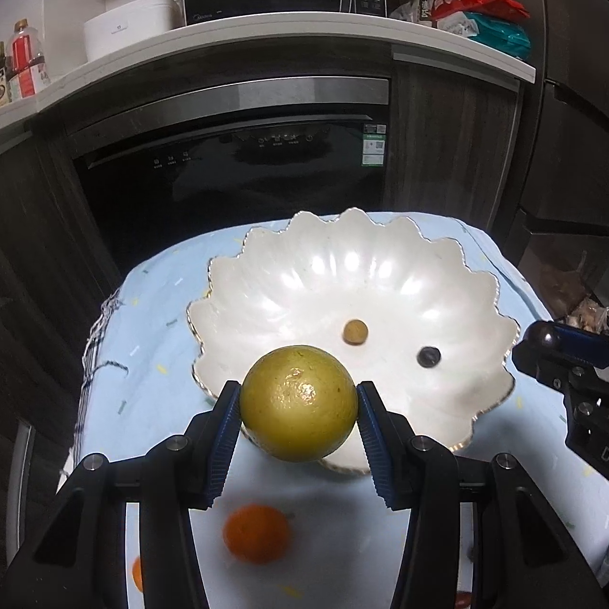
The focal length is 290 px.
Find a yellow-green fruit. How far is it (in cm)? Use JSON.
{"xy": [298, 401], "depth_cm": 9.2}
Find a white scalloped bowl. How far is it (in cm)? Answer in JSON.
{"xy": [298, 282], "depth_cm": 31.9}
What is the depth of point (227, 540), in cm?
14.4
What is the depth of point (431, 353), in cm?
24.7
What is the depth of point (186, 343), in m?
0.287
